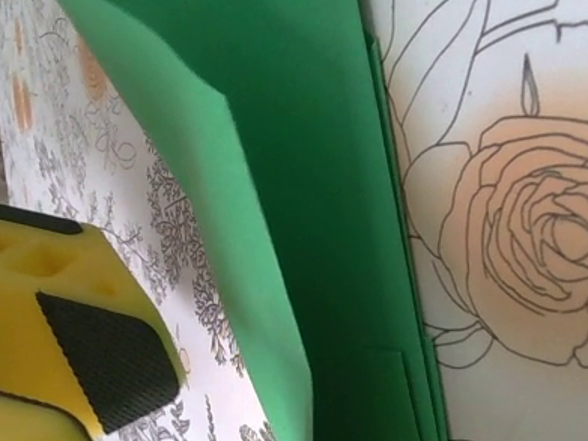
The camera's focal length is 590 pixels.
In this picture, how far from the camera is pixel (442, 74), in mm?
70 mm.

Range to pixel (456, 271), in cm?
7.1 cm.

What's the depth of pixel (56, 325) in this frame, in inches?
3.8 in.

